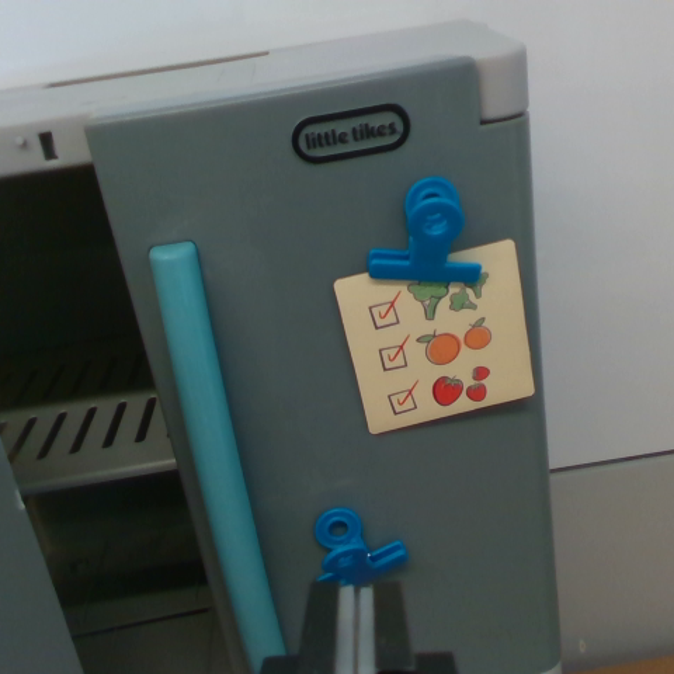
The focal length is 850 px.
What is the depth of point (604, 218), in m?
0.588
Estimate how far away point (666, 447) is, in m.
0.667
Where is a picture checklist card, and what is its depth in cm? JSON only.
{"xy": [437, 337], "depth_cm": 38.4}
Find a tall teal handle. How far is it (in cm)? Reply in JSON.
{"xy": [208, 450], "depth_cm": 36.7}
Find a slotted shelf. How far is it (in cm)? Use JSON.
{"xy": [75, 435], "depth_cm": 51.0}
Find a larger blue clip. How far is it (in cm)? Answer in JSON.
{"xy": [426, 232], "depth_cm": 35.6}
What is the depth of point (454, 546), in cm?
43.0
